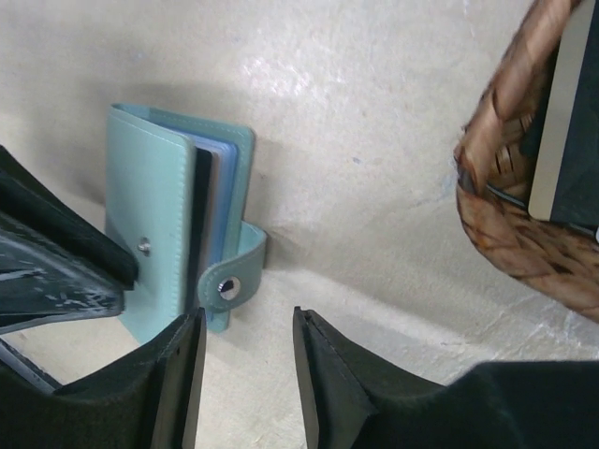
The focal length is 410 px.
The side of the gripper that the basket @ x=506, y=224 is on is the right.
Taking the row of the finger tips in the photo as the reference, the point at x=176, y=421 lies below it.
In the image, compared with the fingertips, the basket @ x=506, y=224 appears higher.
